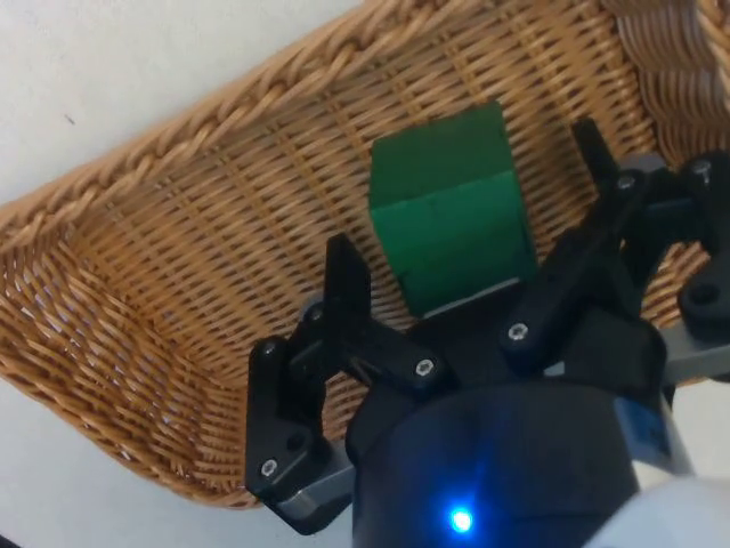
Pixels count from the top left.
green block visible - yes
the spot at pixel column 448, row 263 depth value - 24 centimetres
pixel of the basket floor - column 207, row 297
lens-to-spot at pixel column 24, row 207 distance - 23 centimetres
